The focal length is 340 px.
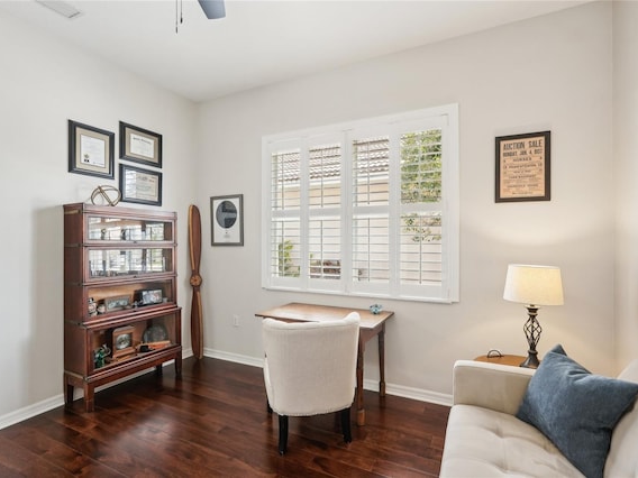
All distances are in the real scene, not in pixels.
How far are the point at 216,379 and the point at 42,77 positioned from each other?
2.97m

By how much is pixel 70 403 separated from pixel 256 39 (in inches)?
133

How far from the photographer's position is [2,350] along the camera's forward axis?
255 cm

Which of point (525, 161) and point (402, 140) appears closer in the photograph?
point (525, 161)

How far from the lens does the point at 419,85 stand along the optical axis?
9.40 ft

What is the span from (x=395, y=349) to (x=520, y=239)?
4.51 ft

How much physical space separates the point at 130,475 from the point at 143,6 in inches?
121

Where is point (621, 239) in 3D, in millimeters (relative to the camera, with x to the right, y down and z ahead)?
(1974, 4, 2101)

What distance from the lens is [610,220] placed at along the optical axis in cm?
223

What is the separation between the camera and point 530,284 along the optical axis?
6.62 ft

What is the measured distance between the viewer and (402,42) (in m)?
2.81

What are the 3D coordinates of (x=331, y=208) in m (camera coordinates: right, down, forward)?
(0.13, -0.30, 3.25)

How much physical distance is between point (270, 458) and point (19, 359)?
6.85ft

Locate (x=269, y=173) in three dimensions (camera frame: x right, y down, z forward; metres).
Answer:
(-0.53, -0.70, 3.61)

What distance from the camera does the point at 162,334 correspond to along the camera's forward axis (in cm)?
344

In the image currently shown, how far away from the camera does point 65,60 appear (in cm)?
294

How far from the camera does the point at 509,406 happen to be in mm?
1687

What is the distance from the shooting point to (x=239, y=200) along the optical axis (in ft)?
12.4

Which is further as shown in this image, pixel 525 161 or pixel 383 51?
pixel 383 51

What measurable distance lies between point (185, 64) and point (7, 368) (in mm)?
2895

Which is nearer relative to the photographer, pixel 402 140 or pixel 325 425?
pixel 325 425
